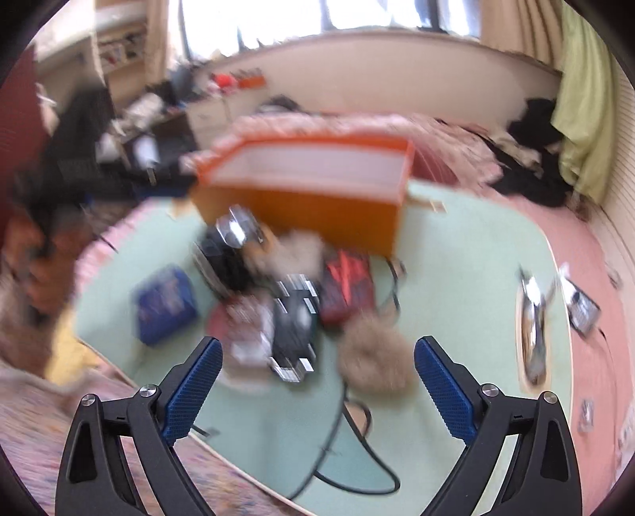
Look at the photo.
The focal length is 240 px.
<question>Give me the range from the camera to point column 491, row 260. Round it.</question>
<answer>20 cm</answer>
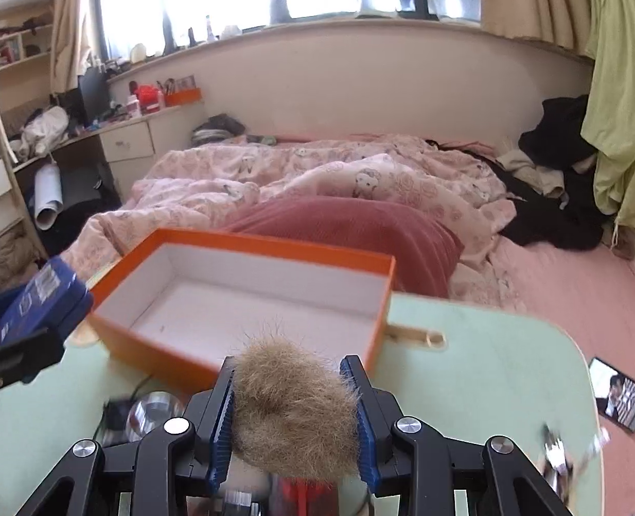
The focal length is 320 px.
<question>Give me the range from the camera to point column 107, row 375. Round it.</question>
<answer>23 cm</answer>
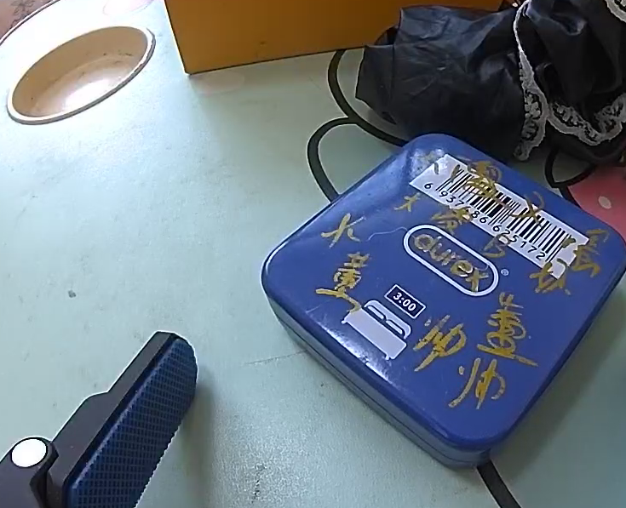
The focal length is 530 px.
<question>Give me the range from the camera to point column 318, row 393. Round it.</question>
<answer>12 cm</answer>
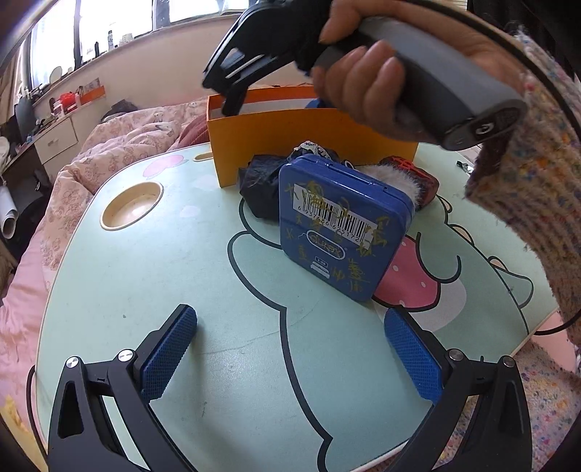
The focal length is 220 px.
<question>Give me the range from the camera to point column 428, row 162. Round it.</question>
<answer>25 cm</answer>
